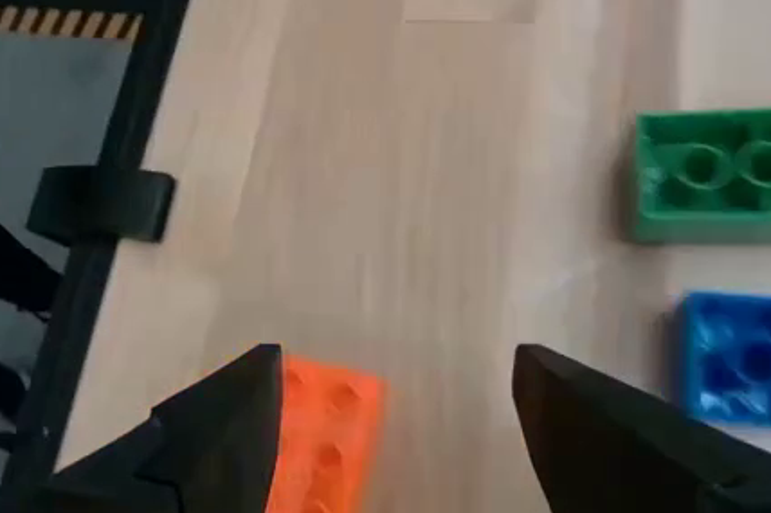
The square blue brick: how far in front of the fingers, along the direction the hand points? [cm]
3.4 centimetres
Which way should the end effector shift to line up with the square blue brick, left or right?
Right
